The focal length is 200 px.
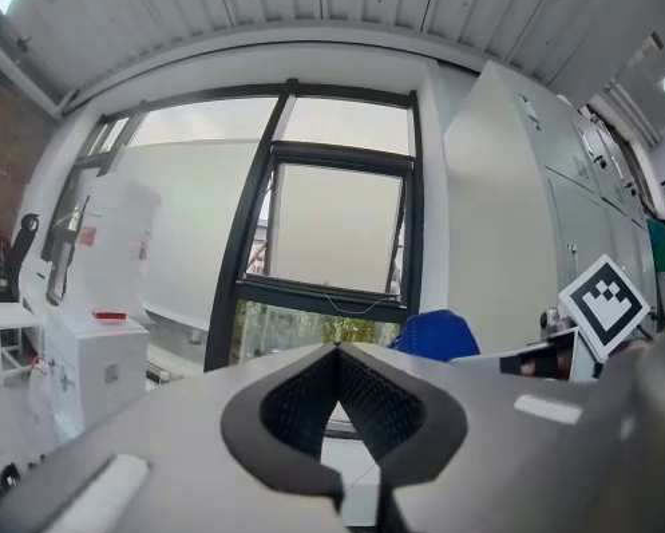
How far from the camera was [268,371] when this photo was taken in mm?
79

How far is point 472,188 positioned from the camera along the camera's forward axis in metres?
0.564

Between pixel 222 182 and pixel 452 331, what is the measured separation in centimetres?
139.0

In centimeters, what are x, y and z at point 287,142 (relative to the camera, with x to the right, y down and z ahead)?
(-28.3, -74.6, 108.1)

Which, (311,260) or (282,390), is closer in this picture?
(282,390)

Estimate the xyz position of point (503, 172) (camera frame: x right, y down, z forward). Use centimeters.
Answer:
(46.9, -25.0, 41.2)

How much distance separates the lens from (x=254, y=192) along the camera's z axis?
1.012 m

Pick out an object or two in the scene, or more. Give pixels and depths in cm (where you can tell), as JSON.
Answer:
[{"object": "cloth", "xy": [438, 334], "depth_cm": 20.2}, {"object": "window glass", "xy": [332, 225]}]

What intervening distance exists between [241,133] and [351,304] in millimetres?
1379

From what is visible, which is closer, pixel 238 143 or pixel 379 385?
pixel 379 385

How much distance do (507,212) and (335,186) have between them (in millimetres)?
990

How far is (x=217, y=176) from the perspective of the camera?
1145 mm

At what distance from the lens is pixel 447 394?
0.058 metres

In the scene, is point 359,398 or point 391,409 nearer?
point 391,409

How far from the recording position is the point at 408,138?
1194 millimetres

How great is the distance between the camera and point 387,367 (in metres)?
0.082

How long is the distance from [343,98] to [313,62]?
1.152 ft

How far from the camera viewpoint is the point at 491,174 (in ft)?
1.519
